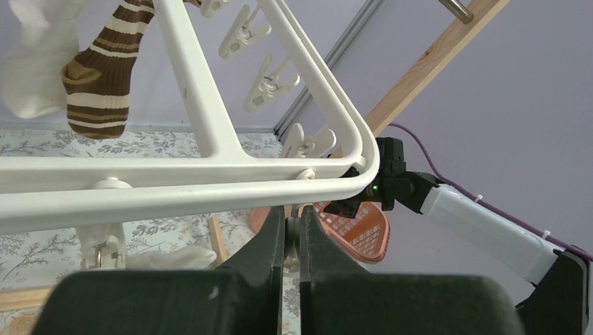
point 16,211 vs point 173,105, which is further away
point 173,105
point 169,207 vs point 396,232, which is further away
point 396,232
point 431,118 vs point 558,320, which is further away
point 431,118
